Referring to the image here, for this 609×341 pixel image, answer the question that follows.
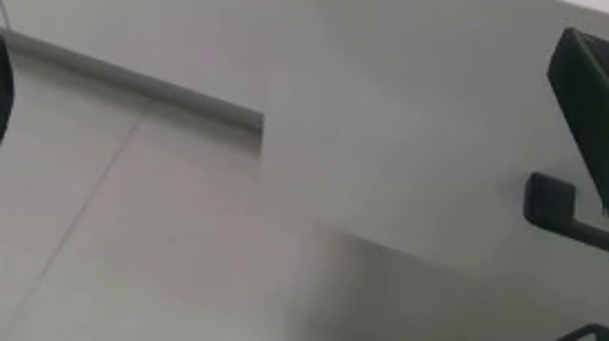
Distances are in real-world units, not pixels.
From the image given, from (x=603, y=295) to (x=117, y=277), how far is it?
1.669ft

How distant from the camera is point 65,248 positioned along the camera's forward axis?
2.583 feet

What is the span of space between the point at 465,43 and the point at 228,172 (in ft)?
1.847

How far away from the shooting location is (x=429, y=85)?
1.115 ft

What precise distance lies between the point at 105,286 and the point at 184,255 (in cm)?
8.7

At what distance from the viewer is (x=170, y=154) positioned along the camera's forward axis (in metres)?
0.859

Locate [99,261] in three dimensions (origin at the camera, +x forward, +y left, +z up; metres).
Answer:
(0.784, 0.222, -0.095)

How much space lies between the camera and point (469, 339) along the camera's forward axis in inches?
30.52

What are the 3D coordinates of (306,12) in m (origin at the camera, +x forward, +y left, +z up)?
(0.327, 0.001, 0.071)

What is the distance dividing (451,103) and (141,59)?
0.506m

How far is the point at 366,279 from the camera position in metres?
0.797

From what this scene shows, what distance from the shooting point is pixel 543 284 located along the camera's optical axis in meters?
0.430

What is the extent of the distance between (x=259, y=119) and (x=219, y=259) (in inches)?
6.77

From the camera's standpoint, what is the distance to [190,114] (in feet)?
2.896

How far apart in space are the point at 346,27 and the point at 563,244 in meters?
0.166

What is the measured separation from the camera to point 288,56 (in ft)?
1.155

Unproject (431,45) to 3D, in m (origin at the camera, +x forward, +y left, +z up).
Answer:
(0.320, -0.052, 0.054)

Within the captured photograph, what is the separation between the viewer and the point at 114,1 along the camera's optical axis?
0.718 m
